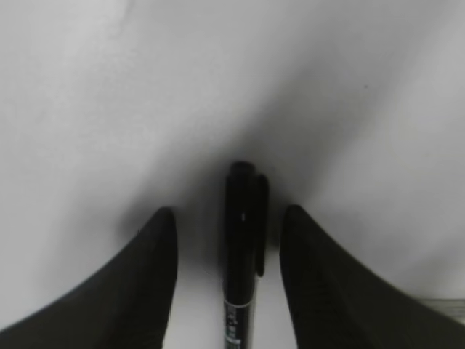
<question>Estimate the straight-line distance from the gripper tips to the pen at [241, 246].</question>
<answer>approximately 0.008m</answer>
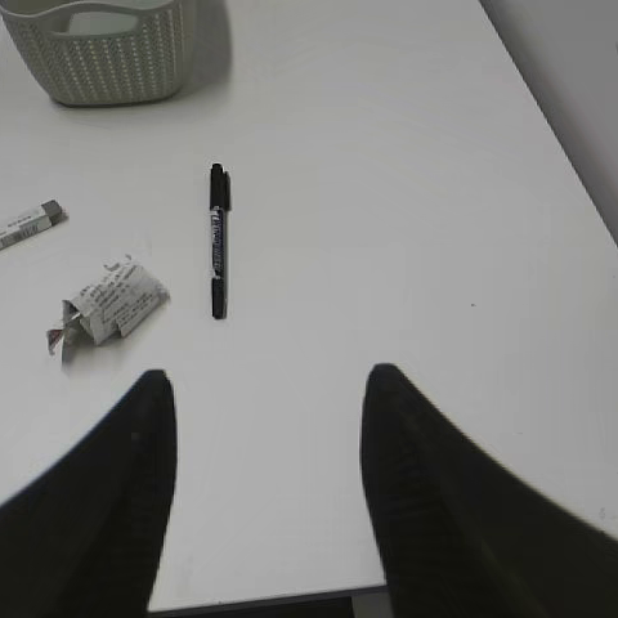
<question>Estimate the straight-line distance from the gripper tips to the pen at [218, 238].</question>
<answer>approximately 0.322m</answer>
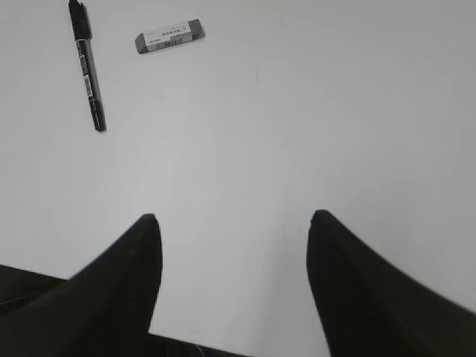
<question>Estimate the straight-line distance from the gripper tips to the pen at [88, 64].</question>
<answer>approximately 0.283m</answer>
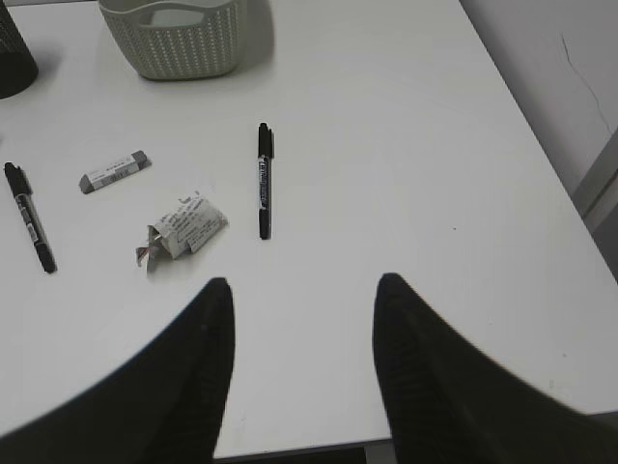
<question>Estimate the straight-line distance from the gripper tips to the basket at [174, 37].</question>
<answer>approximately 0.439m</answer>
